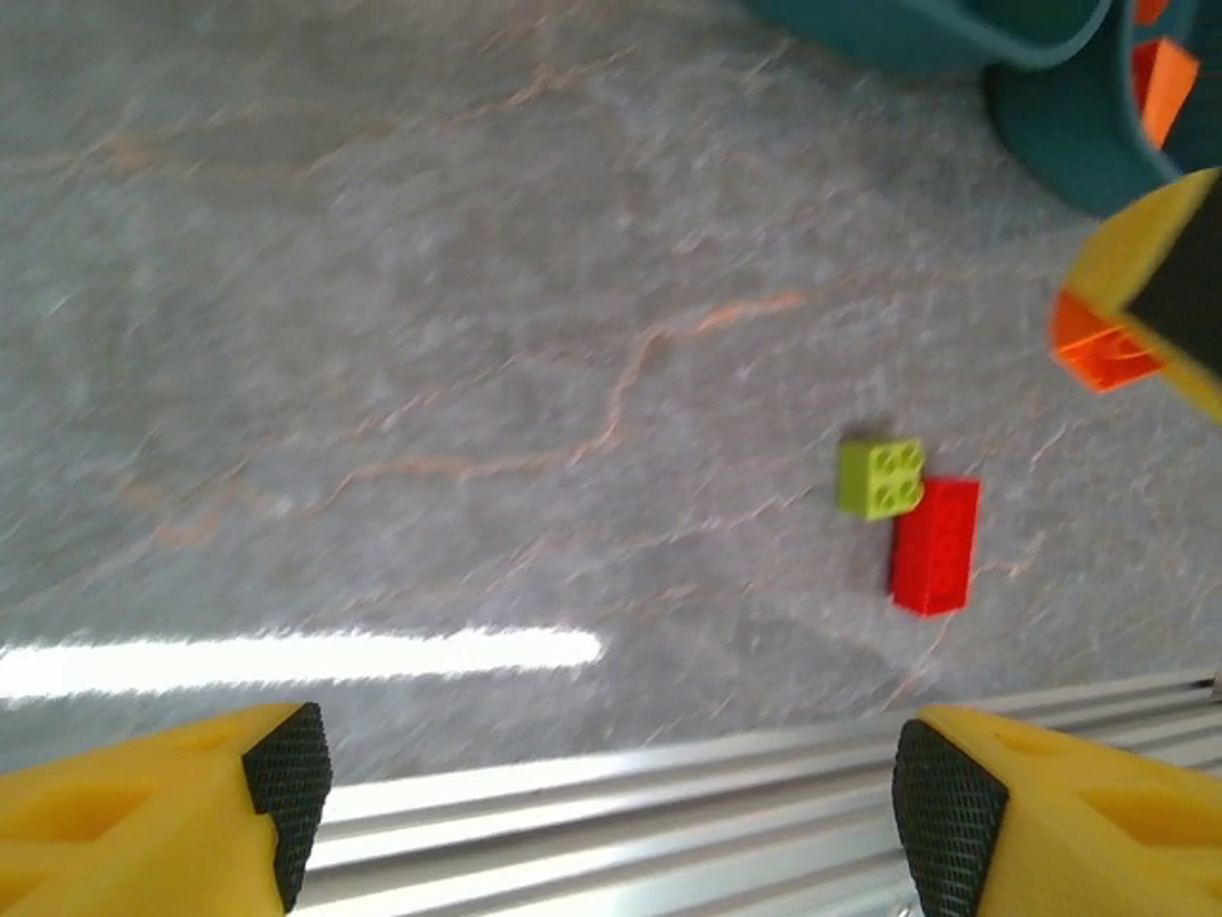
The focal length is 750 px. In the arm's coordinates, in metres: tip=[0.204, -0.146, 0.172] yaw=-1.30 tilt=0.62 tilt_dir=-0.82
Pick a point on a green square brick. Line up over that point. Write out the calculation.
Green square brick: pixel (881, 469)
Going straight down, the gripper lands at: (332, 499)
Offset right in the picture ≈ 0.221 m
Offset up in the picture ≈ -0.012 m (as if seen from straight overhead; perspective puts the point's pixel above the landing spot)
Picture right, in the arm's axes = (cos(yaw), sin(yaw)) = (cos(-1.30), sin(-1.30)) = (0.267, -0.964)
Picture up, in the arm's axes = (-sin(yaw), cos(yaw)) = (0.964, 0.267)
Move = offset right × picture right + offset up × picture up = 0.221 × (0.267, -0.964) + (-0.012) × (0.964, 0.267) = (0.047, -0.216) m
Target = tip + move = (0.204, -0.146) + (0.047, -0.216) = (0.251, -0.362) m
Distance to move = √(0.047² + (-0.216)²) = 0.221 m
Lined up before moving (within 0.02 m)? 0.221 ≥ 0.02, so no
